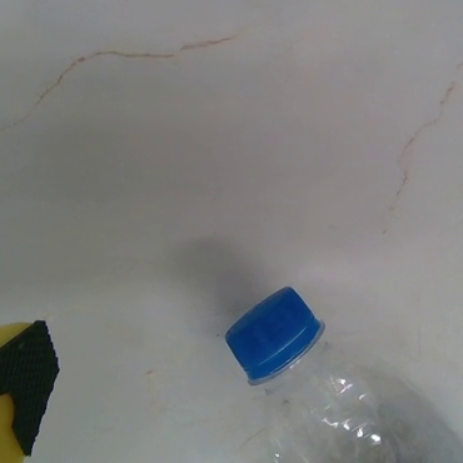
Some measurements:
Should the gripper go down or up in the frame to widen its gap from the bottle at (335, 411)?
Up.
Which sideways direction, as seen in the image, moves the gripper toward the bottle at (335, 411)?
Right.
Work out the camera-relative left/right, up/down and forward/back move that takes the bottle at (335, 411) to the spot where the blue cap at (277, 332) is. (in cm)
2.3 cm to the left / 4.5 cm up / 3.9 cm back.
